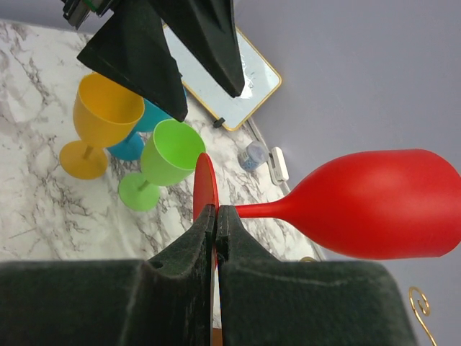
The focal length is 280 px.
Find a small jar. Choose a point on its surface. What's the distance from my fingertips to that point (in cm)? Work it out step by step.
Where the fingertips would meet: at (218, 209), depth ≈ 14.9 cm
Small jar: at (255, 154), depth ≈ 68.8 cm
Ahead = object depth - fingertip depth = 68.8 - 14.9 = 53.9 cm
Right of the fingertips ≈ 6.4 cm
Down from the fingertips ≈ -6.6 cm
Total distance = sqrt(ahead^2 + right^2 + down^2) = sqrt(53.9^2 + 6.4^2 + (-6.6)^2) = 54.7 cm
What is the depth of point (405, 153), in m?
0.20
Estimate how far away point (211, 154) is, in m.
0.67
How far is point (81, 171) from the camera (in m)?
0.46
